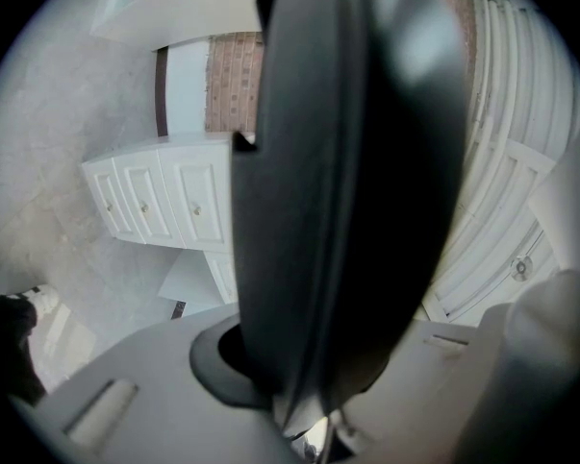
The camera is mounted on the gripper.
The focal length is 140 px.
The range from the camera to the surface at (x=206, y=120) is 71 centimeters.
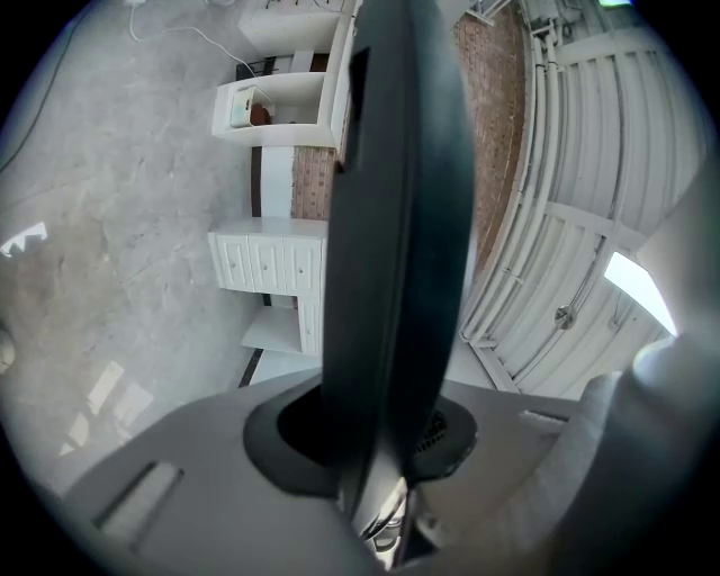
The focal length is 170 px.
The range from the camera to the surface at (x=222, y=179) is 82 centimeters.
